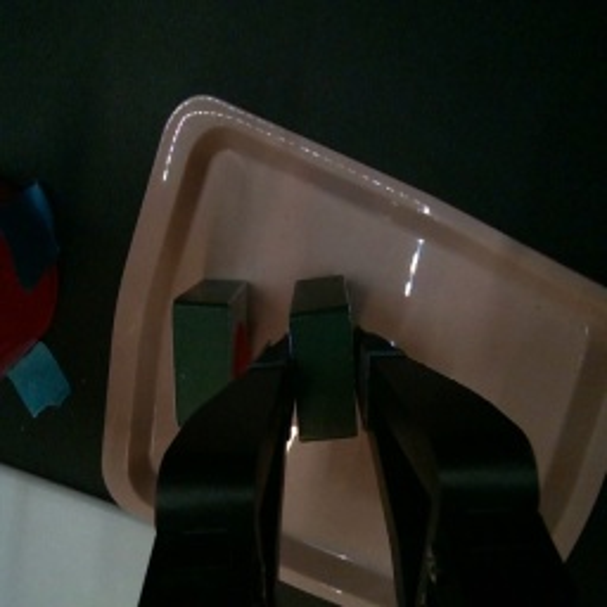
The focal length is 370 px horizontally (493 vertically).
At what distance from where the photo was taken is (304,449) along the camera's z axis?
18.0 centimetres

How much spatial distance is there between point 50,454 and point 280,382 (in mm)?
161

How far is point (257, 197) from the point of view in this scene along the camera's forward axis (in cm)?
16.2

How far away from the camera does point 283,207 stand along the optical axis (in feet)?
0.53

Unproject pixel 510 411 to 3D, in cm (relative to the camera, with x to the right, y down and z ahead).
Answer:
(9.6, 3.7, 17.1)

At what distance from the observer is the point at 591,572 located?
0.18 m

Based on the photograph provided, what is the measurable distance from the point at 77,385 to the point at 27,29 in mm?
123

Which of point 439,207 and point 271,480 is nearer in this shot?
point 271,480

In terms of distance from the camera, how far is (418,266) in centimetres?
16.3

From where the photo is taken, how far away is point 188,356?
13.6 centimetres

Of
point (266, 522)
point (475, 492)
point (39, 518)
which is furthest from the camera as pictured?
point (39, 518)

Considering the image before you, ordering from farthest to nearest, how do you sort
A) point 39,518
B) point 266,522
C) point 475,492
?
point 39,518, point 266,522, point 475,492

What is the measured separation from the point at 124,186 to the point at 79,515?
137 mm

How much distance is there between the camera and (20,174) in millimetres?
169

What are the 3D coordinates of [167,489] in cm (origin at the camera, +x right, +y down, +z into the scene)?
(-2.6, 2.6, 7.0)

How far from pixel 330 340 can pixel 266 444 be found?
48 millimetres

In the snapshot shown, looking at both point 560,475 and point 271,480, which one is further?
point 560,475

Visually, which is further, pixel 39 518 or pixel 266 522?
pixel 39 518

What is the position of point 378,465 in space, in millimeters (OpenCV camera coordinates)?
(23, 38, 116)

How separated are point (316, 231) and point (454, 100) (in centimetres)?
7.0

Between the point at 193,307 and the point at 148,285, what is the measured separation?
38 millimetres

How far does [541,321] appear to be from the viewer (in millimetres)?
164

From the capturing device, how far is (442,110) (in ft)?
0.50
